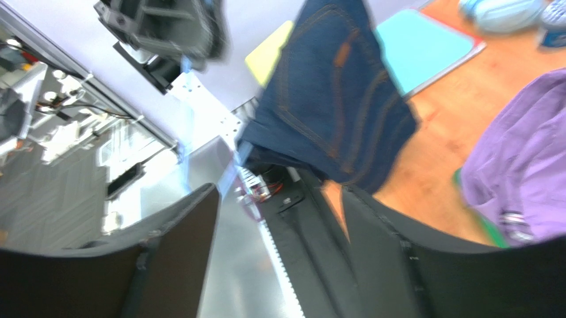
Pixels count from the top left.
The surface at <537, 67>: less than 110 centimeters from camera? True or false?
true
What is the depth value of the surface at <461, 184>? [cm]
45.4 centimeters
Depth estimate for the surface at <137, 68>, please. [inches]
21.7 inches
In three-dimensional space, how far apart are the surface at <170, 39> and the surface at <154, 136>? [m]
0.703 meters
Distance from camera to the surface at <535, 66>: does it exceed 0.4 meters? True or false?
true
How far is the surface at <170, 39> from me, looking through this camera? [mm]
198 millimeters
